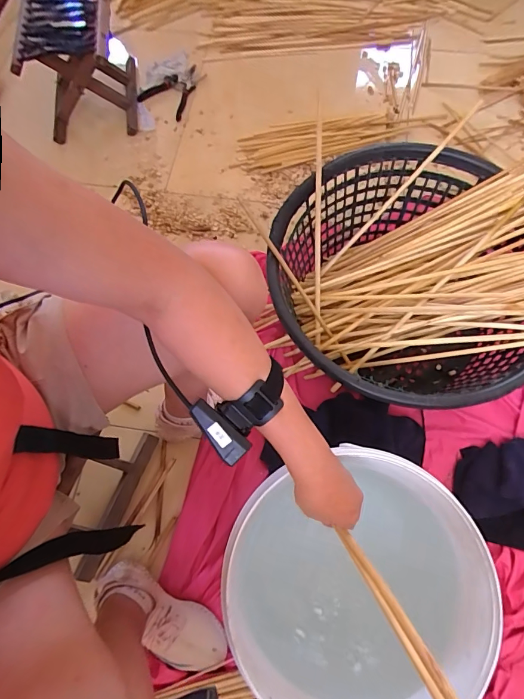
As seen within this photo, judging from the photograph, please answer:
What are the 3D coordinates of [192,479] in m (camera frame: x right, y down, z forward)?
(-0.128, 0.240, 0.726)

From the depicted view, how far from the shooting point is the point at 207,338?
347 mm

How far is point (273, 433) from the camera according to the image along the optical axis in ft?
1.22

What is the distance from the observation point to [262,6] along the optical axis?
1.25 metres

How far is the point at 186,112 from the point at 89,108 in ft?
0.99

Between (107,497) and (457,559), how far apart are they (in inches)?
23.29

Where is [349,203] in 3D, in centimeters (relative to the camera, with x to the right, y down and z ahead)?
(18.0, -29.8, 82.3)

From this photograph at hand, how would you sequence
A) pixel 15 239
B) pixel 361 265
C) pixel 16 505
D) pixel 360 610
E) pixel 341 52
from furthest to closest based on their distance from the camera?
pixel 341 52
pixel 361 265
pixel 360 610
pixel 16 505
pixel 15 239

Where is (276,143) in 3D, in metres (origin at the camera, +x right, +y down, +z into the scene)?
(0.039, -0.528, 1.046)

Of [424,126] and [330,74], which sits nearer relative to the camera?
[424,126]

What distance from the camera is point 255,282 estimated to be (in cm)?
44.3

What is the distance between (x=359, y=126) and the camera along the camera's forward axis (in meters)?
1.05

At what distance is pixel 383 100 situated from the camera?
1116 mm

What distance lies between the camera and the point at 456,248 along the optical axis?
710mm

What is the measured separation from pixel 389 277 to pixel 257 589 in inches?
22.15

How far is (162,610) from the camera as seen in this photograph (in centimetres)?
61.9

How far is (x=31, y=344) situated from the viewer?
1.502 ft

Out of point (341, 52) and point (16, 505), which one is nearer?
point (16, 505)

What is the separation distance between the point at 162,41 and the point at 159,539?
142.0 cm

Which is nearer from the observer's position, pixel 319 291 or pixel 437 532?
pixel 437 532

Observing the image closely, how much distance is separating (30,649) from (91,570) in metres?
0.37

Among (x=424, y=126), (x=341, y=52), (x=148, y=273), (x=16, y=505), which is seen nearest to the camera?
(x=148, y=273)

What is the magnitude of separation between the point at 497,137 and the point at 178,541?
4.016 ft
